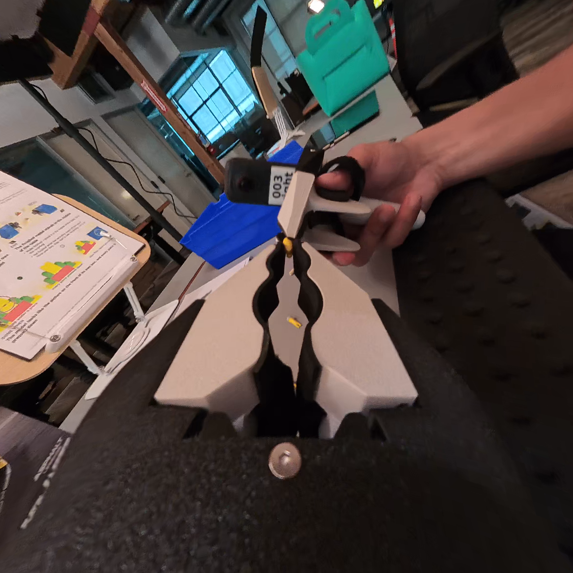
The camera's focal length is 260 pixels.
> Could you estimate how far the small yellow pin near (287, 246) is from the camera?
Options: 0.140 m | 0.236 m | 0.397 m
0.140 m
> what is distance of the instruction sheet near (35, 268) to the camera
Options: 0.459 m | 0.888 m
0.459 m
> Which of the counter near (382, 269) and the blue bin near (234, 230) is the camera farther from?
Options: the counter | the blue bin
the blue bin
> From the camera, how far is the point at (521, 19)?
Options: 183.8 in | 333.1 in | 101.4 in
101.4 in
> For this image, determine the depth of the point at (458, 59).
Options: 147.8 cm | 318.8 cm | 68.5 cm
68.5 cm
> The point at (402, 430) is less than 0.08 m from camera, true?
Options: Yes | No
Yes
